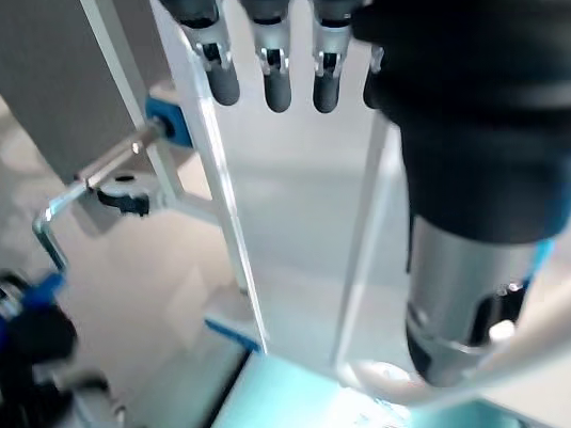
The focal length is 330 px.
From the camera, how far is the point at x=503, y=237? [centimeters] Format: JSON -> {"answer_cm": 6.3}
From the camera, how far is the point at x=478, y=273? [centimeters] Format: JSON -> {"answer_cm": 7.0}
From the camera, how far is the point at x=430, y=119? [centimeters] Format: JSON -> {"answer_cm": 5.7}
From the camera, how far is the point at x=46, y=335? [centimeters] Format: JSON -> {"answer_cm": 38.8}
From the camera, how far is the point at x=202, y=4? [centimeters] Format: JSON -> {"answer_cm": 10.0}
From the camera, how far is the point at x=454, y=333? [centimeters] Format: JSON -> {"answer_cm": 8.5}
